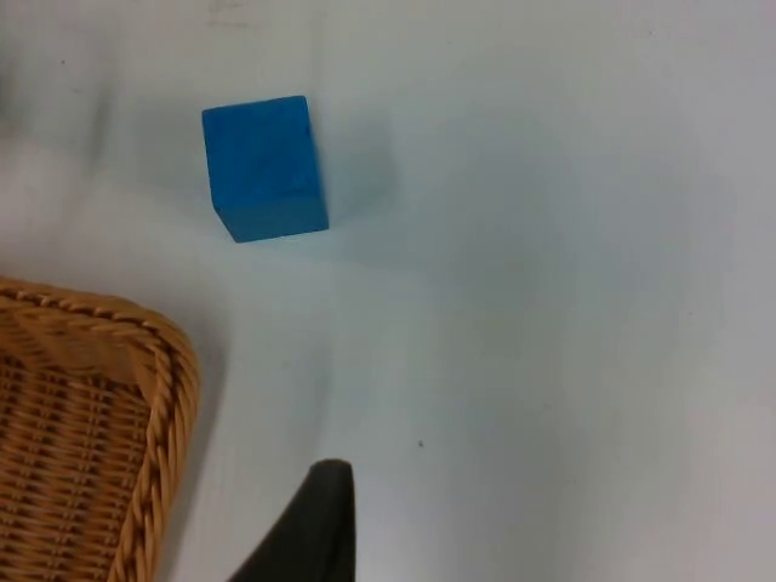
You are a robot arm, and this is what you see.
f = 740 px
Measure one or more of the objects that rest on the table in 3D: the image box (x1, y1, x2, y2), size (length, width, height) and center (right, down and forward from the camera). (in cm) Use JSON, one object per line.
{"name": "blue cube", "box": [202, 96, 329, 242], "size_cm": [5.2, 4.9, 4.9], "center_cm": [-5.8, -5.7, 36.7]}

